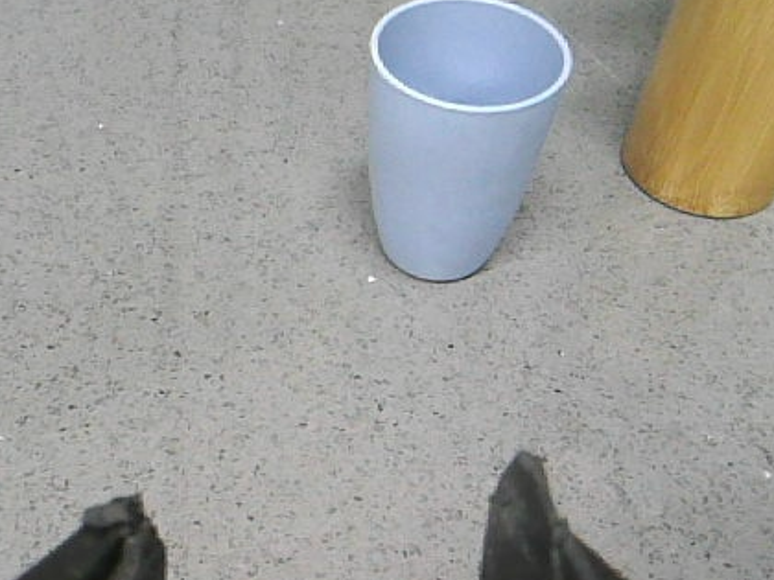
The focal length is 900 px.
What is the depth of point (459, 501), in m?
0.348
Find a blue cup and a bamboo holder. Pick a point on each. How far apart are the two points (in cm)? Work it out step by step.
Blue cup: at (472, 70), depth ~ 39.6 cm
Bamboo holder: at (763, 37), depth ~ 38.3 cm
Gap in the image plane ~ 12.0 cm
Depth gap = 39.6 - 38.3 = 1.3 cm
Total distance = sqrt(gap in the image plane**2 + depth gap**2) = sqrt(12.0**2 + 1.3**2) = 12.1 cm
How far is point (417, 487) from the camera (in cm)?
35.1
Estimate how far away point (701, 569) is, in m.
0.335
